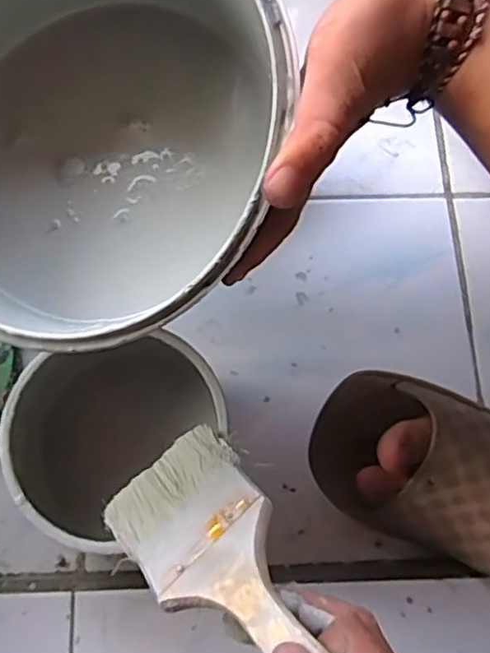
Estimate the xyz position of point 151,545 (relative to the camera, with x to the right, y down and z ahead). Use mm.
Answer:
(-47, 106, 326)

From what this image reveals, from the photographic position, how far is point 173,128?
322 millimetres

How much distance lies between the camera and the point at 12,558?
467 mm

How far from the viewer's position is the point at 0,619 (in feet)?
1.411

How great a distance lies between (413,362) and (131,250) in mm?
285

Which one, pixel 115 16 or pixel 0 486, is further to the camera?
pixel 0 486

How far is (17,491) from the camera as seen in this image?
0.353 metres

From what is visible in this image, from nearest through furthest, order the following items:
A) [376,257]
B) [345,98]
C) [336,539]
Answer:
[345,98] → [336,539] → [376,257]

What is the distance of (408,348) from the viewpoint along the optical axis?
51.7cm

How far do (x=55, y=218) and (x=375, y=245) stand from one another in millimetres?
308

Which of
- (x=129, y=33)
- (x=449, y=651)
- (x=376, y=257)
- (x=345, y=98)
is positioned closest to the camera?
(x=345, y=98)

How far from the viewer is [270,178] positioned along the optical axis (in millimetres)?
238

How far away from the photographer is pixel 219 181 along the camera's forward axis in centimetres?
31.7

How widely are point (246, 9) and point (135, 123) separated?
8.7 centimetres

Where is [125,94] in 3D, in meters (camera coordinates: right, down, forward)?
(-0.064, -0.126, 0.330)

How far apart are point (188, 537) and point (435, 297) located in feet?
0.996

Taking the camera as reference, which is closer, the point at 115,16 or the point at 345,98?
the point at 345,98

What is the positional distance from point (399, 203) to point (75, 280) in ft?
1.094

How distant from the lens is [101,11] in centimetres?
33.9

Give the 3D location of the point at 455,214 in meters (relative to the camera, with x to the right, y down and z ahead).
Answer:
(0.179, -0.099, 0.551)

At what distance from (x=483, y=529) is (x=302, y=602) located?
0.575 ft

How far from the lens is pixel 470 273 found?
0.544m

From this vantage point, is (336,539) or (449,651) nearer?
(449,651)
